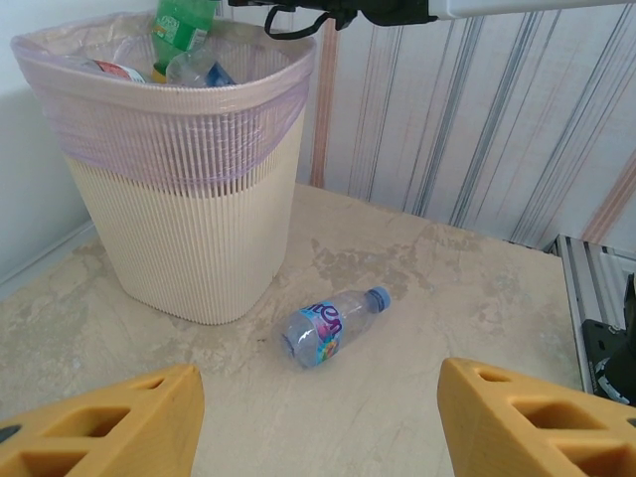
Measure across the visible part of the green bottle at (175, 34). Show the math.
Physical size ≈ 6.3 cm
Edges: (152, 34), (207, 34)
Apparent size = 207 - 152 = 55 px
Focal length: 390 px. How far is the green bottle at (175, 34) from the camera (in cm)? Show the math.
Depth = focal length × physical size / apparent size = 390 × 6.3 / 55 = 44.7 cm
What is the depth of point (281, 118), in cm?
37.5
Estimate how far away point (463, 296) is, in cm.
56.1
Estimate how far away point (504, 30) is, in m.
0.570
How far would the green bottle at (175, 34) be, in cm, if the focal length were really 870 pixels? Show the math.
Depth = focal length × physical size / apparent size = 870 × 6.3 / 55 = 99.7 cm
